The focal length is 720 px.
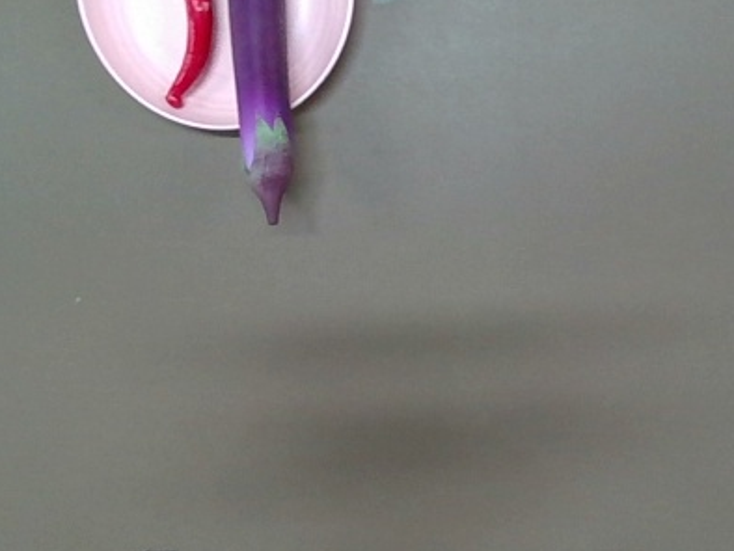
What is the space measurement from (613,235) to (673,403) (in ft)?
0.49

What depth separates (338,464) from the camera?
606 millimetres

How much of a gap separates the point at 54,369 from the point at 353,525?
0.918 ft

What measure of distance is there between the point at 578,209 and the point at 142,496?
0.44 m

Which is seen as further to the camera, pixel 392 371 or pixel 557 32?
pixel 392 371

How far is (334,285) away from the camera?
22.92 inches

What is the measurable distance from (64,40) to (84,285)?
0.621 ft

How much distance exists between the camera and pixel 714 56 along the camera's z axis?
1.706ft

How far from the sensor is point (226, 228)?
23.03 inches

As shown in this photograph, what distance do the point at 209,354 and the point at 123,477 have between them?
0.14 m

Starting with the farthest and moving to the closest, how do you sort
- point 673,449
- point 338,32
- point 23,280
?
point 23,280 > point 673,449 > point 338,32

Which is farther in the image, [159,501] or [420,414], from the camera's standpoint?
[159,501]

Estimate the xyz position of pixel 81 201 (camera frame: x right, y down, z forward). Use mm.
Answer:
(-223, -57, 595)

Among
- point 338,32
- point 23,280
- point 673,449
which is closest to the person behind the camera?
point 338,32

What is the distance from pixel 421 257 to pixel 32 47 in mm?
336

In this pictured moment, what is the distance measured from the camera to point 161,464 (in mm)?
624

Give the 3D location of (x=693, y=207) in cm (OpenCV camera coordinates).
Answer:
(25.4, -5.3, 53.9)

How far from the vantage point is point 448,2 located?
0.54m

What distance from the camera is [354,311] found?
1.914ft

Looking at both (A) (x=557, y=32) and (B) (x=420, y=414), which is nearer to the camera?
(A) (x=557, y=32)

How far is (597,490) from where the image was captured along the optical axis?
0.58m

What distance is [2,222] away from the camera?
23.80 inches

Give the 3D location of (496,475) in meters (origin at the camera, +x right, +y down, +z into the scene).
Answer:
(0.109, 0.168, 0.591)
